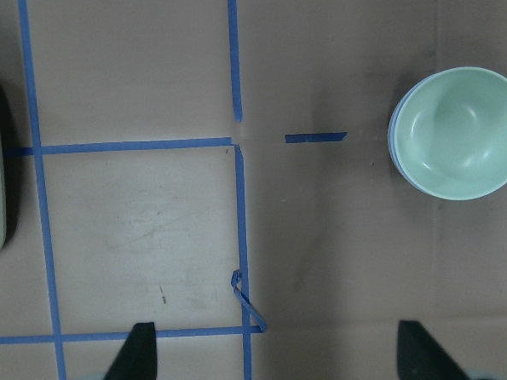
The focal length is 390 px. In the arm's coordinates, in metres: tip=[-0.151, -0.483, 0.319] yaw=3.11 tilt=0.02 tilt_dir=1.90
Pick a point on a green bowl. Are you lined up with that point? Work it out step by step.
Green bowl: pixel (458, 130)
Going straight down, the gripper lands at: (257, 198)
Offset right in the picture ≈ 0.237 m
Offset up in the picture ≈ 0.079 m
Picture right, in the arm's axes = (cos(yaw), sin(yaw)) = (cos(3.11), sin(3.11)) = (-1.000, 0.032)
Picture up, in the arm's axes = (-sin(yaw), cos(yaw)) = (-0.032, -1.000)
Move = offset right * picture right + offset up * picture up = 0.237 * (-1.000, 0.032) + 0.079 * (-0.032, -1.000) = (-0.240, -0.071) m
Target = tip + move = (-0.151, -0.483) + (-0.240, -0.071) = (-0.391, -0.554) m
Distance to move = sqrt((-0.240)^2 + (-0.071)^2) = 0.250 m
Lined up (within 0.02 m)? 0.250 >= 0.02, so no
